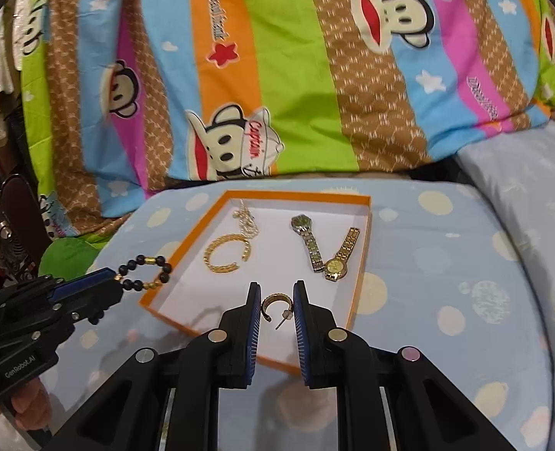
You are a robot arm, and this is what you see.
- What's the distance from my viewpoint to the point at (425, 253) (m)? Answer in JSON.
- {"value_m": 0.220}
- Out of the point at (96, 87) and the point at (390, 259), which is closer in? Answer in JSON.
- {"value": "point at (390, 259)"}
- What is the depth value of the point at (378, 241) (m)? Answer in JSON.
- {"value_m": 0.250}
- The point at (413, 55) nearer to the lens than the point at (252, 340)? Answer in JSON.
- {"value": false}
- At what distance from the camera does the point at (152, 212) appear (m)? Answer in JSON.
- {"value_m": 0.425}
